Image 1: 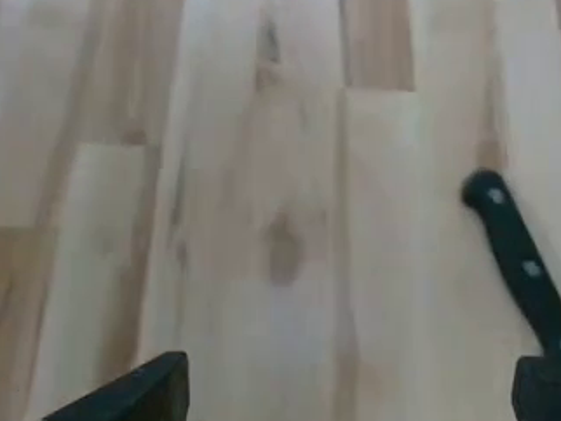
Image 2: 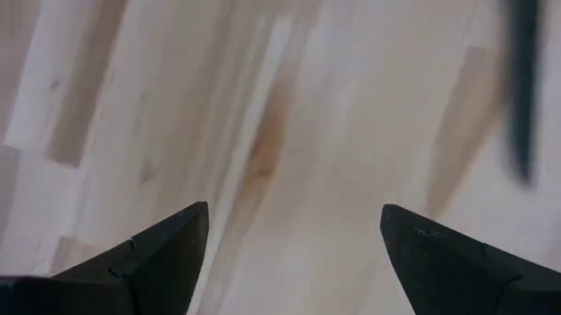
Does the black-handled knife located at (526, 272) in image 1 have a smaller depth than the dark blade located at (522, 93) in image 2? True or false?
false

